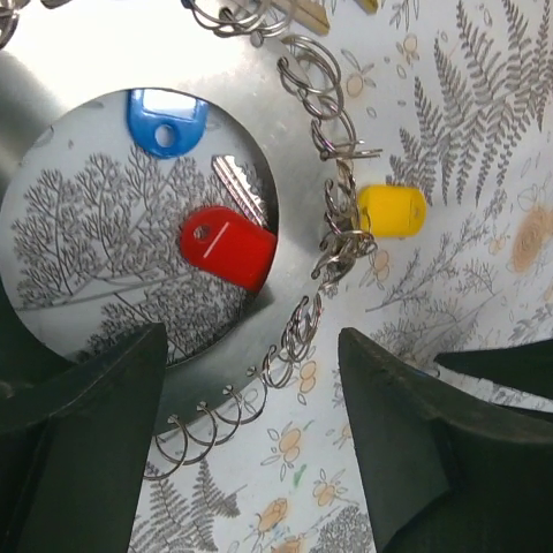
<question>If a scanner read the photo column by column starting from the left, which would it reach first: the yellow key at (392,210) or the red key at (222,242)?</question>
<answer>The red key.</answer>
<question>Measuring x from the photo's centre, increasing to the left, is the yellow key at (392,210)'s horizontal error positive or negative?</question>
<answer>Negative.</answer>
